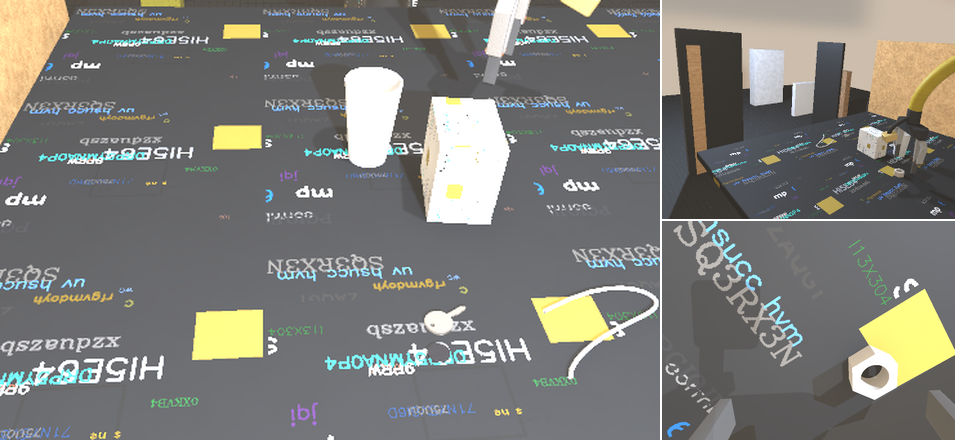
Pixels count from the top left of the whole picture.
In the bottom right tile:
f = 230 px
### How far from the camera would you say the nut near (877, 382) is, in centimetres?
17.1

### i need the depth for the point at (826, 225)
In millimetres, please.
144

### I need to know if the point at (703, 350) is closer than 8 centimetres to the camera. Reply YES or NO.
NO

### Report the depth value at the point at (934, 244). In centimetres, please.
14.7

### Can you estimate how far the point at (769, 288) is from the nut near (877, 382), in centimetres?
10.5

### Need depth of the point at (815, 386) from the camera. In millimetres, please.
181

